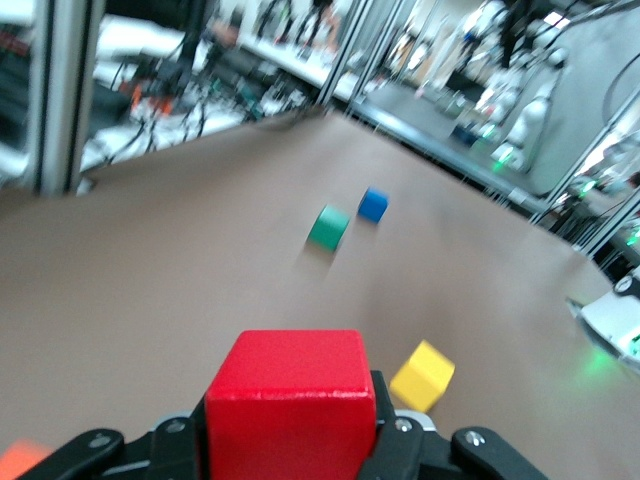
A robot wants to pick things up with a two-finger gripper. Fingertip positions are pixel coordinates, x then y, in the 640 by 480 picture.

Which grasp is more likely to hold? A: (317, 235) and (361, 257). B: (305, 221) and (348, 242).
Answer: B

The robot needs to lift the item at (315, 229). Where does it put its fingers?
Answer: [[310, 220], [346, 240]]

